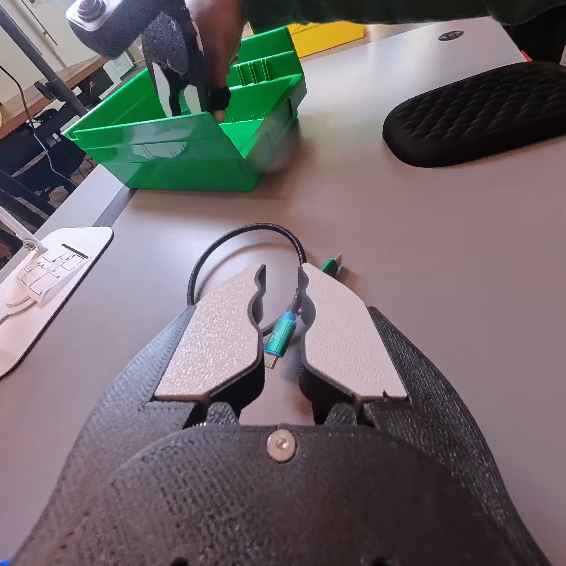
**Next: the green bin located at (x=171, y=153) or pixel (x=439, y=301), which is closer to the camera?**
pixel (x=439, y=301)

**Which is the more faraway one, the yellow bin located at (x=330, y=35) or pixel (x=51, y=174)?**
pixel (x=51, y=174)

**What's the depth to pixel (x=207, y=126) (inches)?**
9.4in

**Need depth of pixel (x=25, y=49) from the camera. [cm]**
47.0cm

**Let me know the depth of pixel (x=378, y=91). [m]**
0.362m

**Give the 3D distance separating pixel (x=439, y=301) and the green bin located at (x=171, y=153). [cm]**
33.3cm

